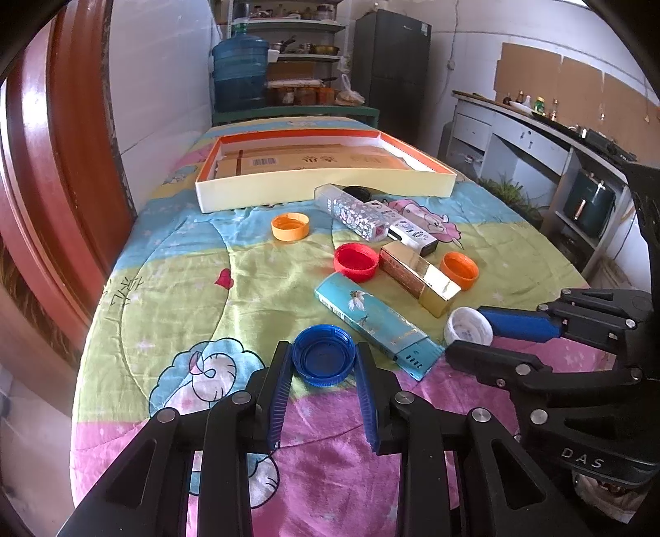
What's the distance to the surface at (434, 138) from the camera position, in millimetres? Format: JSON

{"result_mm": 2038}

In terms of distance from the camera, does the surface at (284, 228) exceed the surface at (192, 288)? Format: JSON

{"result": true}

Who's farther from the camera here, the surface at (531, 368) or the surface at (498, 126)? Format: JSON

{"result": "surface at (498, 126)"}

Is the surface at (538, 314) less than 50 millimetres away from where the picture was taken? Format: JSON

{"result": false}

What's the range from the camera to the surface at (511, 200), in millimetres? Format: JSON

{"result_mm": 1094}

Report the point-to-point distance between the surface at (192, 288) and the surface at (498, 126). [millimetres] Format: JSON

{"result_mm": 1578}

